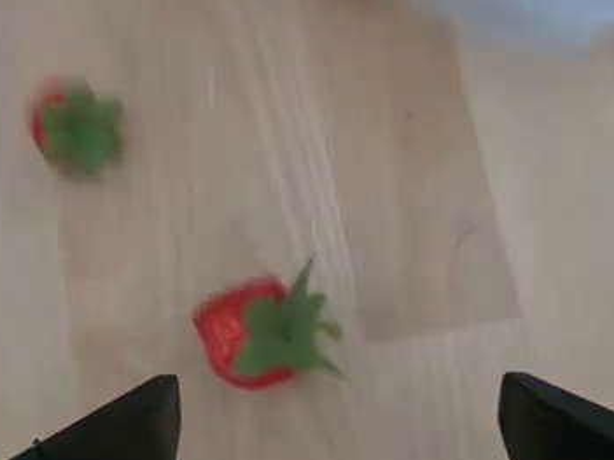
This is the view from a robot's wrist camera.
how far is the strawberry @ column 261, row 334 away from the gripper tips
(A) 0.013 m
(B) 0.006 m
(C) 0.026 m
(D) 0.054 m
D

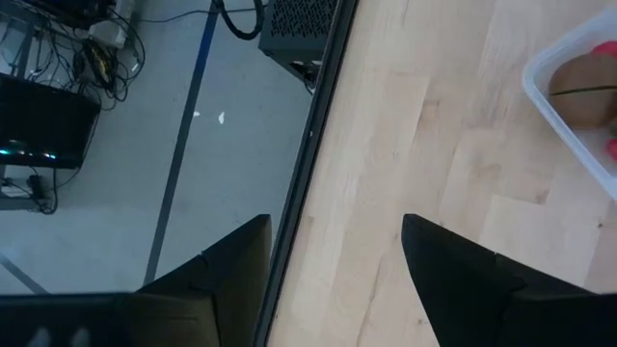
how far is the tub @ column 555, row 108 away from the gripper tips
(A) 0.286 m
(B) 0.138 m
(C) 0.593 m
A

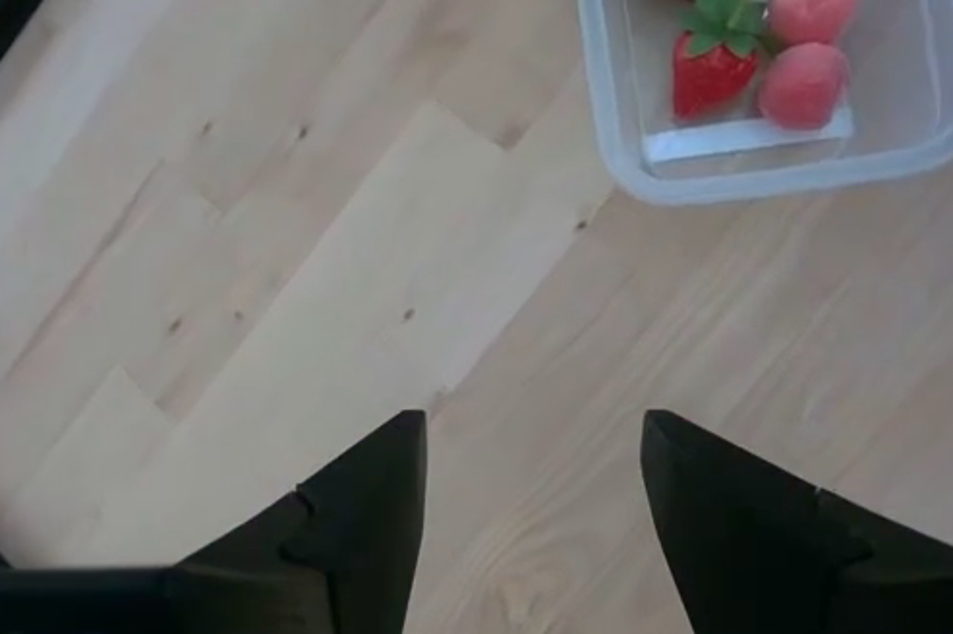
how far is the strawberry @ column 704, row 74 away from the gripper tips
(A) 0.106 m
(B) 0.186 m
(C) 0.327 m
B

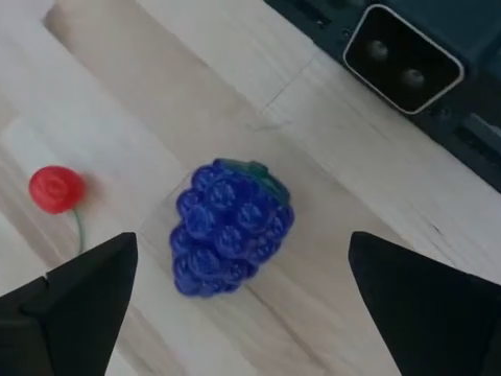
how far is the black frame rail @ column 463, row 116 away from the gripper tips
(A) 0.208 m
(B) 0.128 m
B

